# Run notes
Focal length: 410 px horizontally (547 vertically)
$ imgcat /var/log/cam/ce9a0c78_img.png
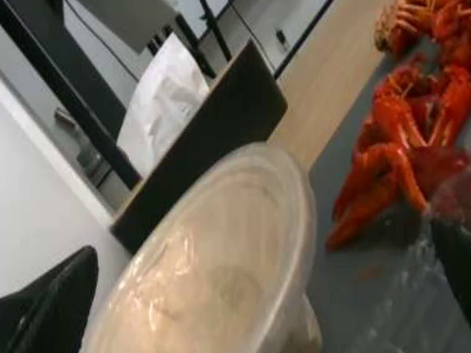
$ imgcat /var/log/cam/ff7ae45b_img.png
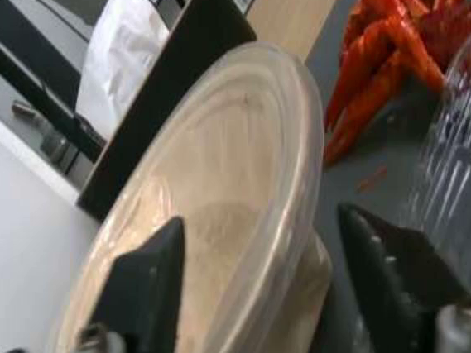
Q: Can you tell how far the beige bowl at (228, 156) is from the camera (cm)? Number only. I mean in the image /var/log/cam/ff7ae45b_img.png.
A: 20.1
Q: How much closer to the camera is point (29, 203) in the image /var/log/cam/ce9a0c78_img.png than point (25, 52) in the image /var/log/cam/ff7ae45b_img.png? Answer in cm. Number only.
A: 12.8
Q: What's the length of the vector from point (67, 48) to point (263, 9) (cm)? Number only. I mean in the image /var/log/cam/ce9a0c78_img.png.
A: 230.1
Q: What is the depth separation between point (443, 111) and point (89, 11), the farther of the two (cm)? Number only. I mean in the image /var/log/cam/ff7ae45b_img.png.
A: 113.7
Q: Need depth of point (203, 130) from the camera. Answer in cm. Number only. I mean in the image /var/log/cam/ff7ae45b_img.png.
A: 21.9
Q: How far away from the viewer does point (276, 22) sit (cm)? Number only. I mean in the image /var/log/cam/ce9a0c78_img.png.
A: 282.7
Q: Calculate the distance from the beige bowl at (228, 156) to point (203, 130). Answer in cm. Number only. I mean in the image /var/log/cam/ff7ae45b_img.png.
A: 2.6
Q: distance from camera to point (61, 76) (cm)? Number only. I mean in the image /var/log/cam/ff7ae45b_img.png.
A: 59.1
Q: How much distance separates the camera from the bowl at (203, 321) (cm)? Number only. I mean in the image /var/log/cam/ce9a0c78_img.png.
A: 25.4
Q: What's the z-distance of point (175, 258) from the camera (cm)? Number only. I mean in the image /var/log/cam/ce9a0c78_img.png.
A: 28.4
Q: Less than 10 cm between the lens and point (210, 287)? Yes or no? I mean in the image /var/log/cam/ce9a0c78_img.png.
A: No
